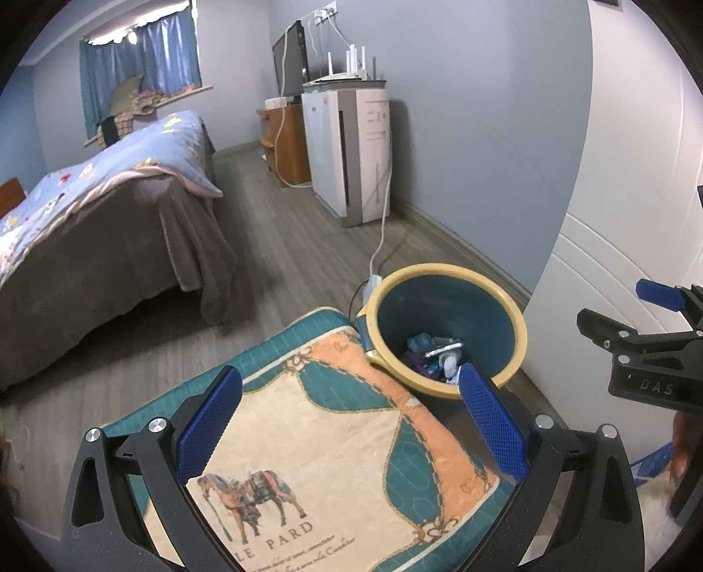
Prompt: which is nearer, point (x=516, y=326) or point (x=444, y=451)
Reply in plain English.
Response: Point (x=444, y=451) is closer to the camera.

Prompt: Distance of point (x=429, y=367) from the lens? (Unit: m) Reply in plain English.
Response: It's about 0.498m away.

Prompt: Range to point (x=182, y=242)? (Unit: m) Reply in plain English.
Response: Depth: 0.603m.

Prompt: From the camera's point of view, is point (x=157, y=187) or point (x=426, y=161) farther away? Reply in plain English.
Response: Point (x=426, y=161), I'd say.

